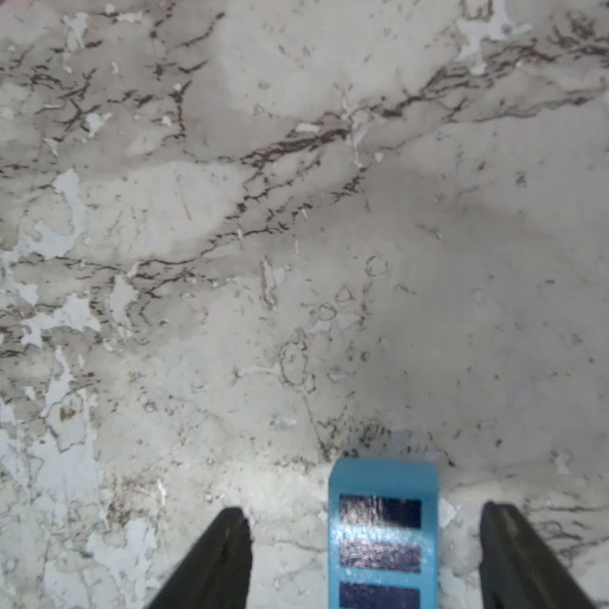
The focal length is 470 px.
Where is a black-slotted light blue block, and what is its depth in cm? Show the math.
Location: (381, 578)
Opposite edges: (329, 574), (437, 574)
Apparent span = 437 - 329 = 108 px
Actual span ≈ 2.7 cm
Distance = focal length · actual span / apparent span = 470 · 2.7 / 108 = 11.8 cm
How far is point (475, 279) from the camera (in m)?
0.129
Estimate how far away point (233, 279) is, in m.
0.137
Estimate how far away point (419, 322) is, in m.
0.131
